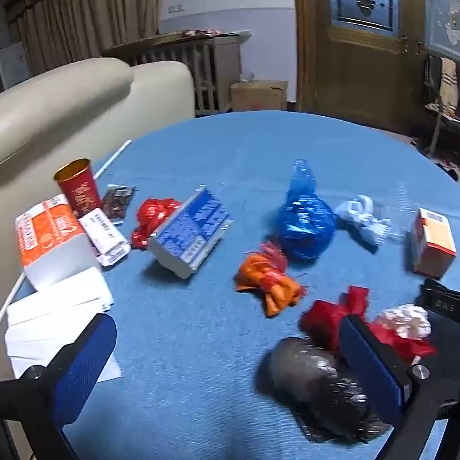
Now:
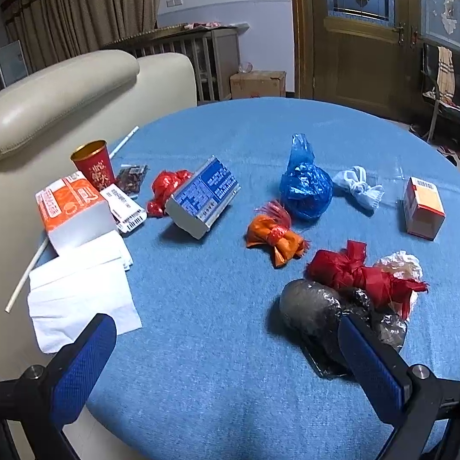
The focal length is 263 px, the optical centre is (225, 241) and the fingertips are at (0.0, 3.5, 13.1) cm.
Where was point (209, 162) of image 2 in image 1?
[197, 193]
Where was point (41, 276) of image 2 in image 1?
[18, 312]
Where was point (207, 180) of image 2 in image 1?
[194, 214]
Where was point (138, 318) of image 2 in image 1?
[117, 366]
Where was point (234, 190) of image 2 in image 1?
[225, 225]
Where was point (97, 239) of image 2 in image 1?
[75, 276]
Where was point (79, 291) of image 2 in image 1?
[56, 334]
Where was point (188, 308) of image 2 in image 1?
[170, 360]
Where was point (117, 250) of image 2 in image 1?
[95, 290]
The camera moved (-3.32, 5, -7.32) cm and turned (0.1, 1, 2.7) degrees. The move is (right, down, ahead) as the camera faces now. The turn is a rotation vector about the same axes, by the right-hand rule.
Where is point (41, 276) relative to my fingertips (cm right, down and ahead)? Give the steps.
Same point in image 1: (18, 312)
Lens distortion: too large to triangulate
Depth ≈ 25.6 cm
Right of the camera ≈ -22.0 cm
Down from the camera ≈ 4.2 cm
From the fingertips = (right, down, depth) - fingertips = (-22.0, 4.2, 25.6) - (0.0, 3.5, 13.1) = (-22.0, 0.7, 12.5) cm
Between the fingers? no
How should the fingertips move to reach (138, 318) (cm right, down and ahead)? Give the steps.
Same point in image 1: (117, 366)
Lens distortion: too large to triangulate
Depth ≈ 24.7 cm
Right of the camera ≈ -8.8 cm
Down from the camera ≈ 7.8 cm
From the fingertips = (right, down, depth) - fingertips = (-8.8, 7.8, 24.7) - (0.0, 3.5, 13.1) = (-8.8, 4.3, 11.6) cm
Between the fingers? no
